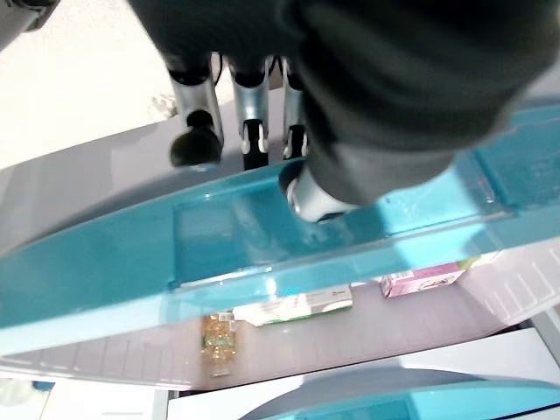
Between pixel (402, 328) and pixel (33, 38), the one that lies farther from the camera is pixel (33, 38).
